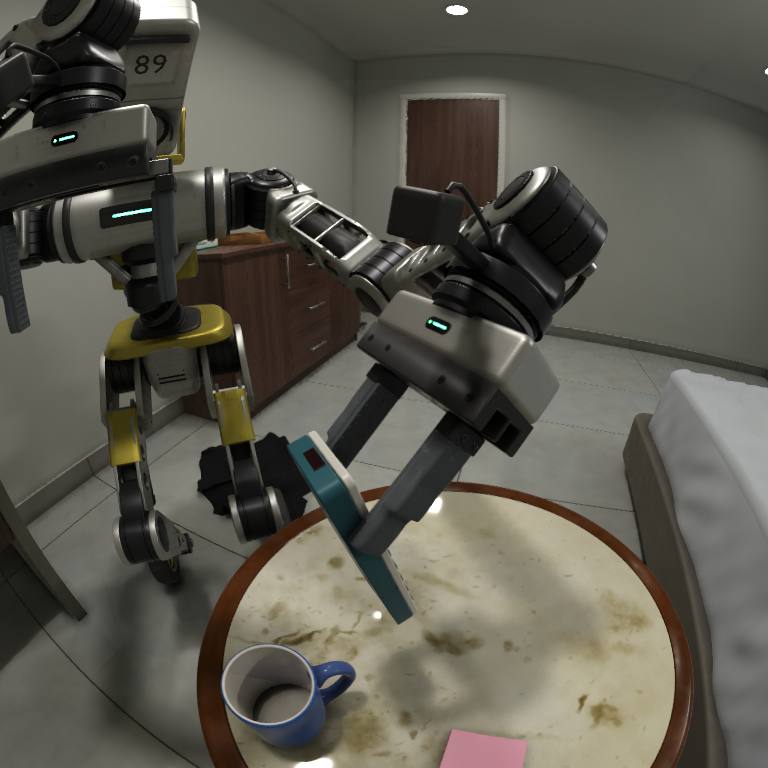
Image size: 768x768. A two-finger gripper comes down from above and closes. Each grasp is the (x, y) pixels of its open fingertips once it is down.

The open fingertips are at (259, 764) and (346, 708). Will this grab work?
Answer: No

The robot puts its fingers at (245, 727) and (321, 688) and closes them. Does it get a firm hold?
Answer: Yes

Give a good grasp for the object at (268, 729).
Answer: [[249, 733], [326, 694]]

